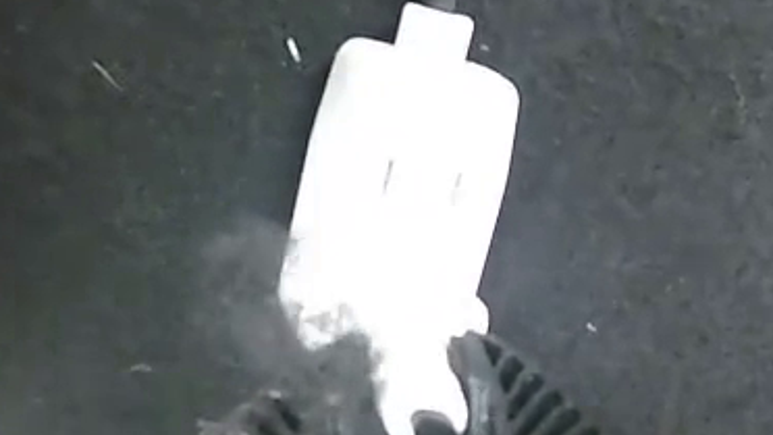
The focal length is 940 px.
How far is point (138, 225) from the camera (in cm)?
15.3
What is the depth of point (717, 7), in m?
0.15
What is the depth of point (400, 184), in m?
0.15
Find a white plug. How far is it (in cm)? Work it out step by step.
Position in the image: (408, 157)
Opposite edges: (298, 201), (491, 241)
Size in pixels = sqrt((491 - 298)^2 + (241 - 201)^2) = 197 px
Actual size ≈ 3.3 cm
Distance = focal length * actual size / size in pixels = 940 * 3.3 / 197 = 15.7 cm
